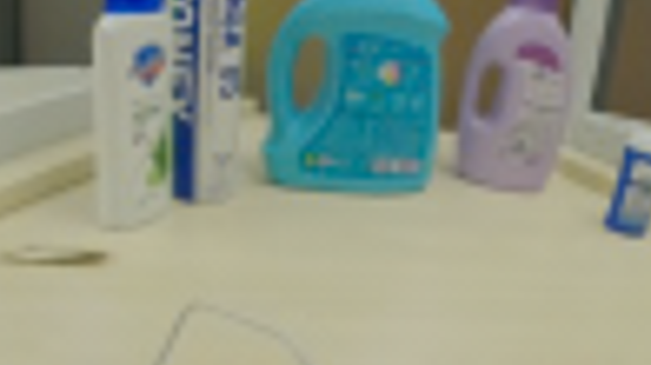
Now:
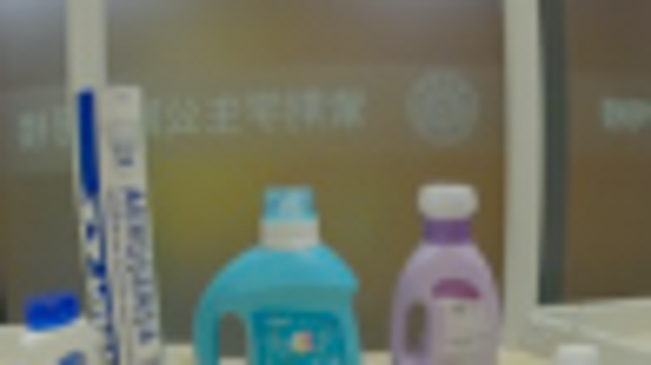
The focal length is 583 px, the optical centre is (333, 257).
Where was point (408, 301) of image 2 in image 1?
[486, 62]
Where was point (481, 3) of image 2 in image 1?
out of view
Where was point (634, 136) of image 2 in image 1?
out of view
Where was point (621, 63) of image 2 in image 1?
out of view
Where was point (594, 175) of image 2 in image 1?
[645, 10]
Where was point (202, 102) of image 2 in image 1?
out of view
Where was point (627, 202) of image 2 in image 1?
out of view
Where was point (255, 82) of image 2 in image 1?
out of view
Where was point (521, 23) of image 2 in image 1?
out of view
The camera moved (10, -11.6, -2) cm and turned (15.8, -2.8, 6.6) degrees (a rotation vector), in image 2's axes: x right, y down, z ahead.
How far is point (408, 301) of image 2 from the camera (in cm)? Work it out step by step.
Match in image 1: (486, 62)
Lens distortion: too large to triangulate
Depth by eye ~ 66.1 cm
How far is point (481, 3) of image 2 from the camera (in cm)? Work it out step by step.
Match in image 1: out of view, so can't triangulate
Depth by eye ~ 89.1 cm
